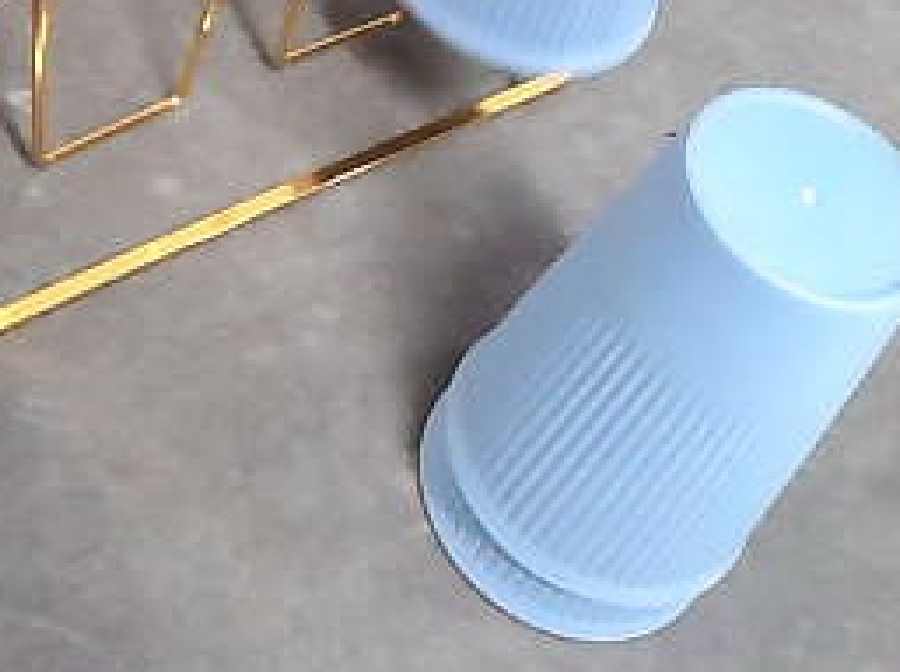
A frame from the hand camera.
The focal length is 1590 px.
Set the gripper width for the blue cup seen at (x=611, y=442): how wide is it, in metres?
Probably around 0.069 metres.
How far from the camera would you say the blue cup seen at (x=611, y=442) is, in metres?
Estimated at 0.340 metres.
